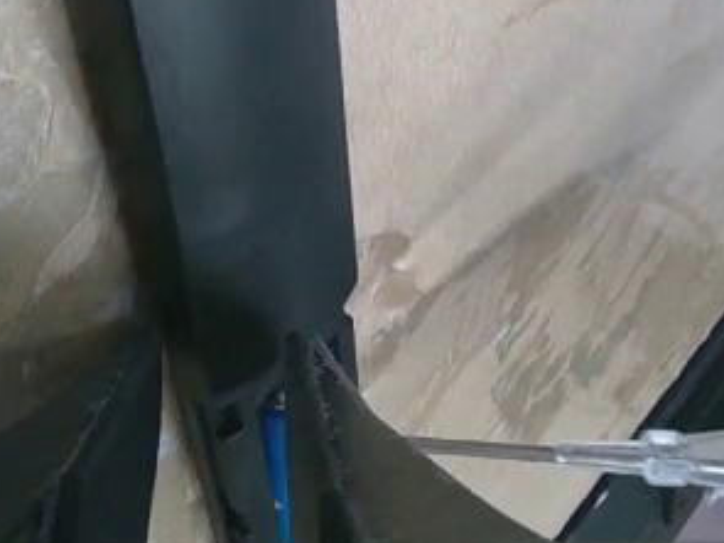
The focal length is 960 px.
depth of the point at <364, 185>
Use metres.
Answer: About 0.181 metres
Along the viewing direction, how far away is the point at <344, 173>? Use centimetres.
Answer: About 15.3 centimetres
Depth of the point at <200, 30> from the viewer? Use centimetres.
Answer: About 11.6 centimetres
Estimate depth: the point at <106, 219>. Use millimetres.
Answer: About 134 millimetres
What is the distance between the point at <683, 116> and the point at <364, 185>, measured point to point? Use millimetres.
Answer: About 157 millimetres
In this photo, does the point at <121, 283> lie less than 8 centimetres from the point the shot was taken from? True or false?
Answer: False
